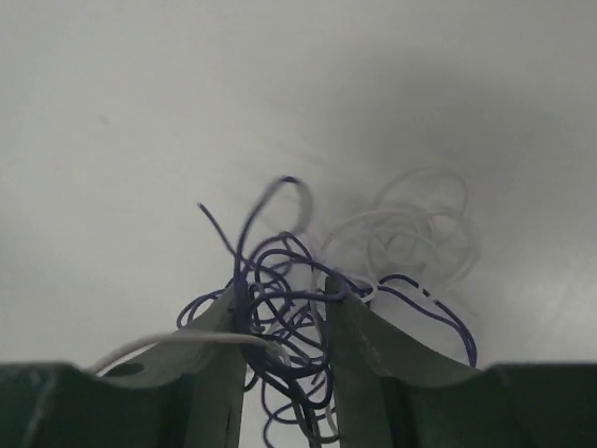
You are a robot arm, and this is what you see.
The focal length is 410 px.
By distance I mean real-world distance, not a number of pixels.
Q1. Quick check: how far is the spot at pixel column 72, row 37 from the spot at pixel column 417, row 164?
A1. 9.0 inches

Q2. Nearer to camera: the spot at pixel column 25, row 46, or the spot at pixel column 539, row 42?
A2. The spot at pixel column 539, row 42

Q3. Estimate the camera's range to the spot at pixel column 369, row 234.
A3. 7.1 inches

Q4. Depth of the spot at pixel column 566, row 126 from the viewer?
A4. 6.0 inches

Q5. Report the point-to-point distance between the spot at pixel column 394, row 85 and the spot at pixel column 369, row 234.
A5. 2.5 inches

